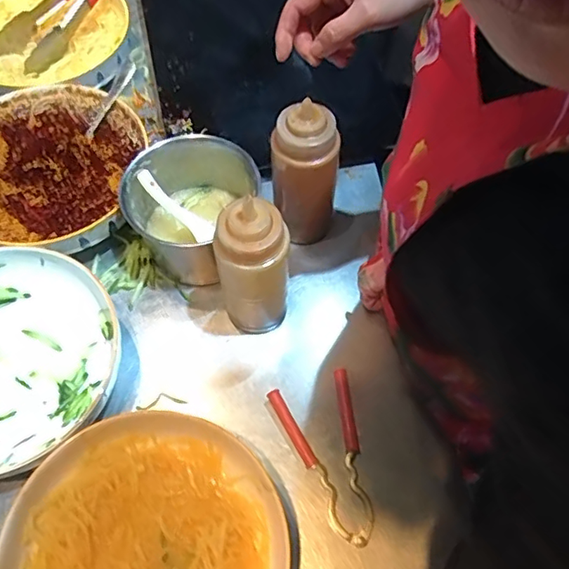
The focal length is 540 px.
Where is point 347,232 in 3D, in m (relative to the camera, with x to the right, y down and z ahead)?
(0.075, -0.061, 0.640)

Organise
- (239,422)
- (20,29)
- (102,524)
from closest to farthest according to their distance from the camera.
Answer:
(102,524)
(239,422)
(20,29)

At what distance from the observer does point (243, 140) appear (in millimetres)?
668

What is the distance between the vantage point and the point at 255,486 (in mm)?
461

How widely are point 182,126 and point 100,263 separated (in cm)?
20.6

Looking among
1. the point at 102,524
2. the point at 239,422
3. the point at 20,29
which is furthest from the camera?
the point at 20,29

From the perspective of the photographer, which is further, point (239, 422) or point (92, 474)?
point (239, 422)

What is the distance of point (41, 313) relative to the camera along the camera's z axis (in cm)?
56.1

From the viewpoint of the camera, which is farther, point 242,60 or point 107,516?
point 242,60

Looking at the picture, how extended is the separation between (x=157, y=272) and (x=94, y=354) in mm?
118

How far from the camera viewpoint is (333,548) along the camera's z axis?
473mm

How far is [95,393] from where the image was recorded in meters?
0.512

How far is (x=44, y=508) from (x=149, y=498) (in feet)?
0.287

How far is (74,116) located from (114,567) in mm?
500

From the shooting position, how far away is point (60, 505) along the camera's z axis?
447mm

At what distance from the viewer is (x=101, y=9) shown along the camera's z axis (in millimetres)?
754

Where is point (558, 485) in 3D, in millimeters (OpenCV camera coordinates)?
(90, 66, 173)

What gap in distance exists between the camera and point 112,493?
1.534 feet

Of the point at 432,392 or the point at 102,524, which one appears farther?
the point at 432,392

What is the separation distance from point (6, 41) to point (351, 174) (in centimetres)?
48.2

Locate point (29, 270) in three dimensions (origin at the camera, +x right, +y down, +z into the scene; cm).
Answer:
(-26.6, -1.5, 55.6)

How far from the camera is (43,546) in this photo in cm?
44.1

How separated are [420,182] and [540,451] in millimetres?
150
